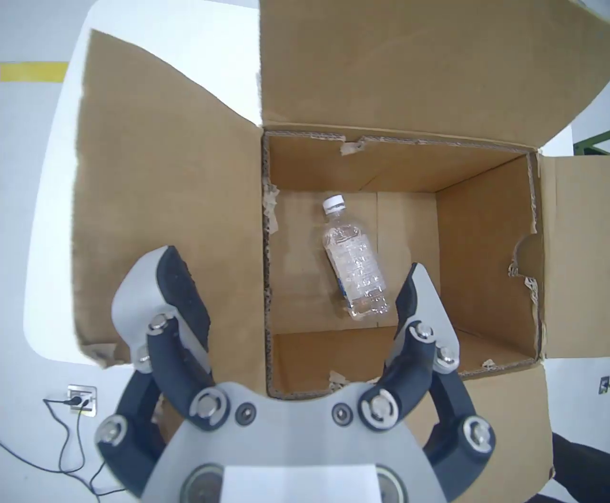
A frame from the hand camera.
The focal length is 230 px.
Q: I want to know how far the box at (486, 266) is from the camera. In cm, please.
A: 30.1 centimeters
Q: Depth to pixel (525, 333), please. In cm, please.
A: 25.2 centimeters
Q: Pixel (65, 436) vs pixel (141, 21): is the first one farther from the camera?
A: yes
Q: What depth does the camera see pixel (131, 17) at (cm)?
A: 32.1 centimeters
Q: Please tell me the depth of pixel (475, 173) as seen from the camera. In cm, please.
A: 30.3 centimeters
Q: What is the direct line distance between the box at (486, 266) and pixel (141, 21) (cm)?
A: 64.0 centimeters
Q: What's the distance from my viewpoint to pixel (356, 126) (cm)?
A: 21.4 centimeters
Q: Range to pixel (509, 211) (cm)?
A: 27.0 centimeters
